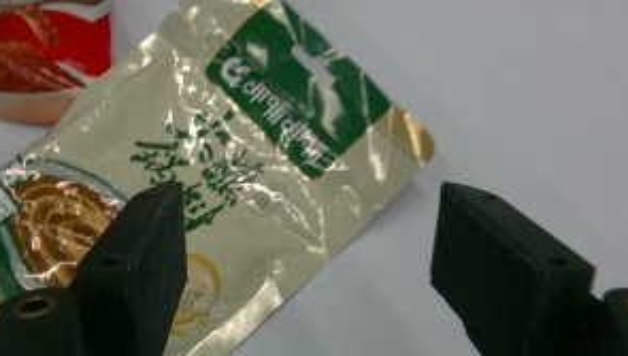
Prompt: Of the point at [452, 126] and the point at [575, 26], which lies nearer to the camera?
Response: The point at [452, 126], by the look of it.

Prompt: Which one is closer to the lens, the point at [158, 197] or the point at [35, 203], in this image?
Response: That's the point at [158, 197].

Prompt: Which one is more distant from the lens: the point at [188, 297] or the point at [588, 122]?
Response: It's the point at [588, 122].

Prompt: Distance of the point at [56, 180] from the lens? Give it in millimeters.
Response: Approximately 160 millimetres.

Prompt: Judging from the image, how far is the point at [452, 126] from the point at [188, 297]? Give it in millimeters.
Response: The distance is about 149 millimetres.

